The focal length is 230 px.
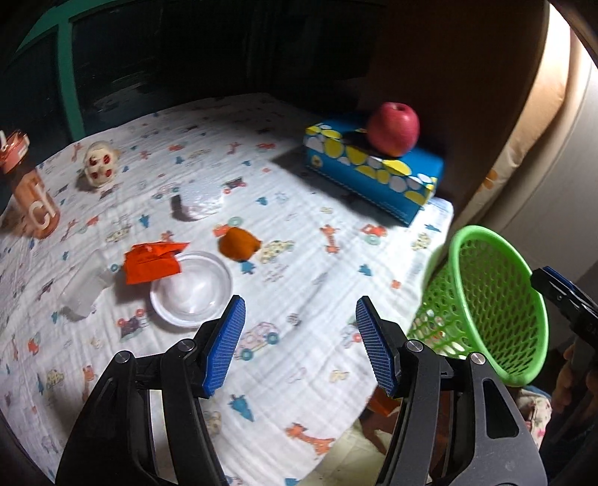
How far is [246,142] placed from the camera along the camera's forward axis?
45.4cm

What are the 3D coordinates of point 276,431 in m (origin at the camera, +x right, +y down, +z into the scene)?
(-0.022, 0.173, 0.156)

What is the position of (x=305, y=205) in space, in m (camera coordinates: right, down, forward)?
(0.007, -0.055, 0.350)

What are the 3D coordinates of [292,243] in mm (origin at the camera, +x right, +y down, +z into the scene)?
(-12, 3, 301)

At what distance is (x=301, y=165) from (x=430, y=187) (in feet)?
0.78

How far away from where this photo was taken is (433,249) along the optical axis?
12.24 inches

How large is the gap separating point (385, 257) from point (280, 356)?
187mm

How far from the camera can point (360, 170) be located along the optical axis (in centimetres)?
33.2

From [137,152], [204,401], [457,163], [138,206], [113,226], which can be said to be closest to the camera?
[204,401]

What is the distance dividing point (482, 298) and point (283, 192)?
0.46 metres

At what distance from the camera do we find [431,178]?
0.968 ft

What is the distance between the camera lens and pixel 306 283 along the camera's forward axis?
26.7 cm

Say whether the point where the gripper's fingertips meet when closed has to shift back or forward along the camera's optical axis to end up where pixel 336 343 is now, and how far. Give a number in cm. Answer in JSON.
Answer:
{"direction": "forward", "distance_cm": 9.2}

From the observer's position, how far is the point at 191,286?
0.23m

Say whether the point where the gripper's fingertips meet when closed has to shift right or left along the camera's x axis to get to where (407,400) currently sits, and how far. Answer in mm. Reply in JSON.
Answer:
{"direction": "right", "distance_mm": 31}

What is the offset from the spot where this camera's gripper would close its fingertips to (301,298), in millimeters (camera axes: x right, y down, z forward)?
(1, 29, 123)

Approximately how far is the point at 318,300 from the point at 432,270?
0.18 metres

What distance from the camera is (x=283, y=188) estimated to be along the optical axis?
37.1 cm

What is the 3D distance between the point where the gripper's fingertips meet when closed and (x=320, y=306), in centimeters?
12.5

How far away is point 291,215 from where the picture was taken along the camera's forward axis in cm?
33.4

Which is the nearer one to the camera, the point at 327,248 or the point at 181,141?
the point at 327,248

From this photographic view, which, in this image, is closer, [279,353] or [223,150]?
[279,353]

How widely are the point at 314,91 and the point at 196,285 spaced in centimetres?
66.2

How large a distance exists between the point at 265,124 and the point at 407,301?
20.05 inches

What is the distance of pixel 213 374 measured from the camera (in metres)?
0.07

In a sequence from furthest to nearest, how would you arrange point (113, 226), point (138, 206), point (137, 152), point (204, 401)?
1. point (137, 152)
2. point (138, 206)
3. point (113, 226)
4. point (204, 401)

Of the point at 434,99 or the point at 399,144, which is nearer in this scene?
the point at 399,144
